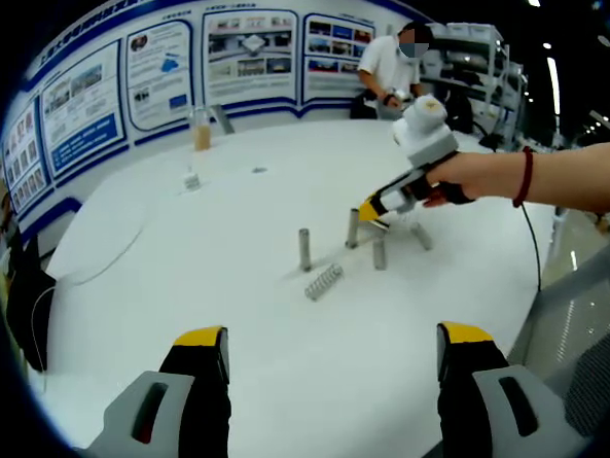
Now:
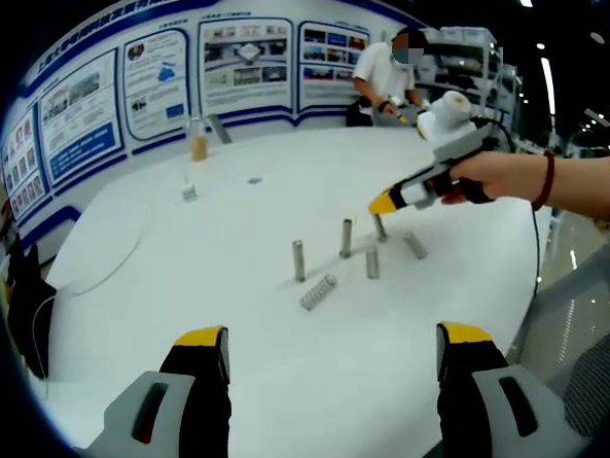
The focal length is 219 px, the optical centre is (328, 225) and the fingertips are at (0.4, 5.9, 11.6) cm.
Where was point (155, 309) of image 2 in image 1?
[156, 302]
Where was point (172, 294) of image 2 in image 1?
[173, 286]
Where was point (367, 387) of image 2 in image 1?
[372, 381]
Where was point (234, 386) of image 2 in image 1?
[233, 385]
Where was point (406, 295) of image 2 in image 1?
[413, 287]
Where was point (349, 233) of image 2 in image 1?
[355, 222]
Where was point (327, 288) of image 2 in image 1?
[333, 278]
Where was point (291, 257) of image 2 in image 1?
[297, 246]
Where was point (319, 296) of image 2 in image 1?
[324, 286]
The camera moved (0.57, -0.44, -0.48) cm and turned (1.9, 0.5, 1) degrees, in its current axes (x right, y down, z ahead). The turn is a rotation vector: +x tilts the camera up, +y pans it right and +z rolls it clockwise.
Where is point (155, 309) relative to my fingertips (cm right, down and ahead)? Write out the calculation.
Match in image 1: (156, 302)
Lens distortion: too large to triangulate
Depth ≈ 20.8 cm
Right of the camera ≈ -23.1 cm
Down from the camera ≈ 11.2 cm
Offset = (right, down, depth) - fingertips = (-23.1, 11.2, 20.8) - (0.4, 5.9, 11.6) = (-23.5, 5.3, 9.2) cm
Between the fingers? no
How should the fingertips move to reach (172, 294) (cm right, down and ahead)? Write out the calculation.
Match in image 1: (173, 286)
Lens distortion: too large to triangulate
Depth ≈ 23.2 cm
Right of the camera ≈ -21.4 cm
Down from the camera ≈ 9.5 cm
Offset = (right, down, depth) - fingertips = (-21.4, 9.5, 23.2) - (0.4, 5.9, 11.6) = (-21.8, 3.6, 11.6) cm
Between the fingers? no
